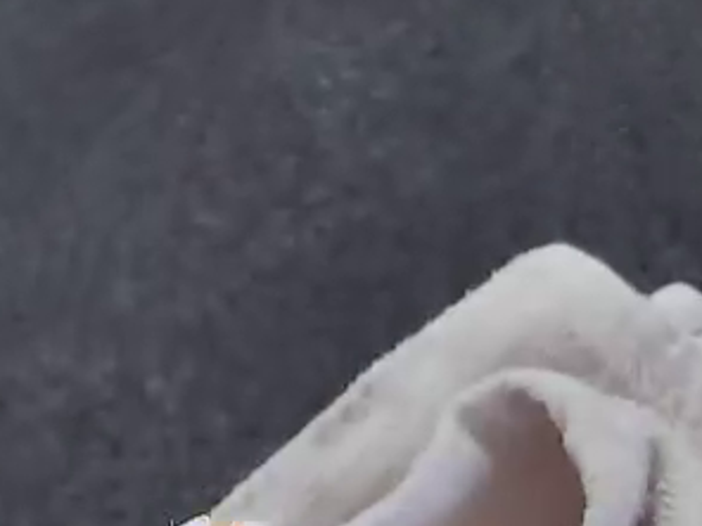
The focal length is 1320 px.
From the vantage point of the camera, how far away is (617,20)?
0.308 m

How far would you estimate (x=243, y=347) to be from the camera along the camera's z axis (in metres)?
0.292

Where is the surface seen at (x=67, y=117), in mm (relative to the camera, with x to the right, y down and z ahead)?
(-78, -41, 355)

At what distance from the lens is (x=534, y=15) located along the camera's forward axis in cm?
31.8

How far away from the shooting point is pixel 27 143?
355 millimetres

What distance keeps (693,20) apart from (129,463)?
17.0 centimetres

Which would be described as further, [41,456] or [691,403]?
[41,456]

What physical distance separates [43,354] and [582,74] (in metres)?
0.147

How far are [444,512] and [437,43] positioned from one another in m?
0.160

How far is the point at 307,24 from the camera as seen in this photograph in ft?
1.123

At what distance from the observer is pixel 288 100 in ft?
1.080

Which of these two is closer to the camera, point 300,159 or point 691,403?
point 691,403

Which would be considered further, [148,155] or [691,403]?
[148,155]

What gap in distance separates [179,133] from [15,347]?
69 millimetres

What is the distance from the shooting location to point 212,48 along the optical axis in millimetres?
349

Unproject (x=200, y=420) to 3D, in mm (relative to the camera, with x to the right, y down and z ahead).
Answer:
(-33, 35, 285)

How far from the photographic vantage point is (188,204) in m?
0.321

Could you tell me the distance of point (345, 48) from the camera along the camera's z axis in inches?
13.08

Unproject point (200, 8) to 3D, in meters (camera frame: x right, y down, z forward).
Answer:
(-0.041, -0.072, 0.360)

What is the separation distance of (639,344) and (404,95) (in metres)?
0.121

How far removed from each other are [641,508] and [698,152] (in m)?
0.113
